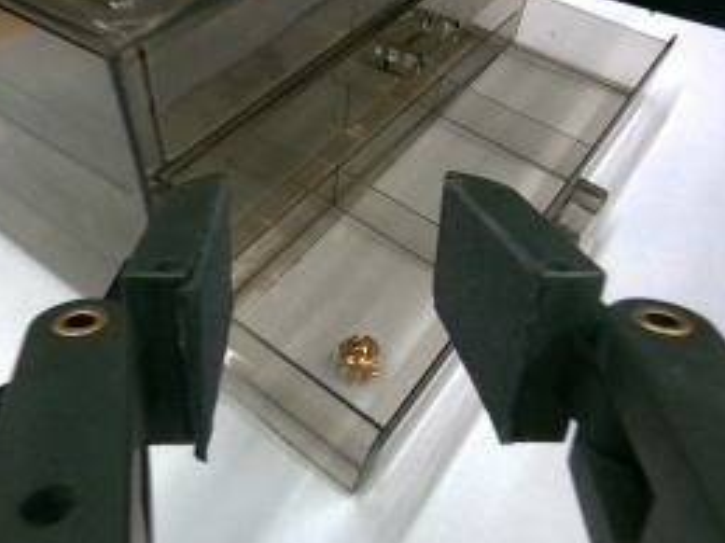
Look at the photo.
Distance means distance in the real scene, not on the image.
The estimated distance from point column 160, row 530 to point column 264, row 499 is 0.03 meters.
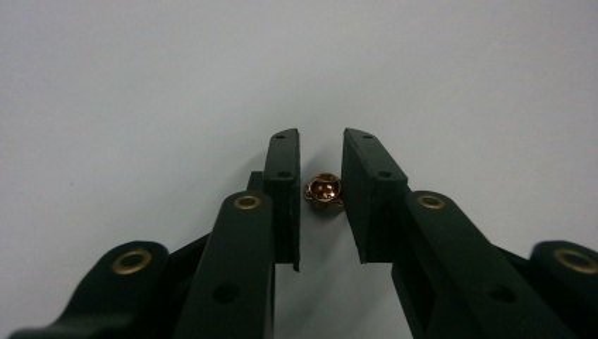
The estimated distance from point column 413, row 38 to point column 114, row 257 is 0.14 meters.
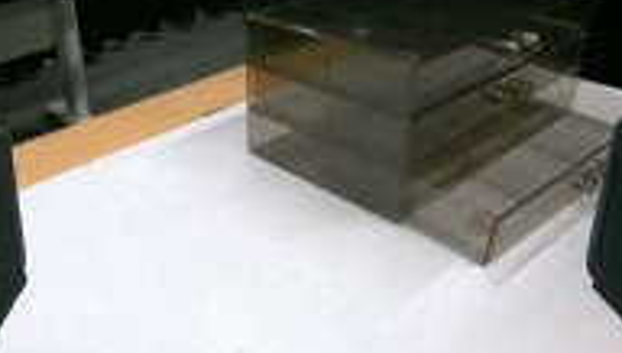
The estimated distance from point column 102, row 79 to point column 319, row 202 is 2.03 meters.
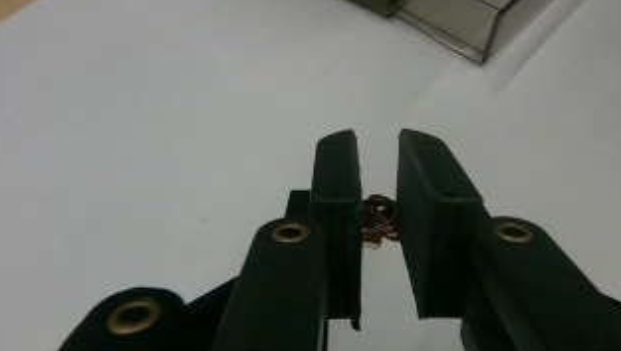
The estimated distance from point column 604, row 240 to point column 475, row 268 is 0.11 meters.
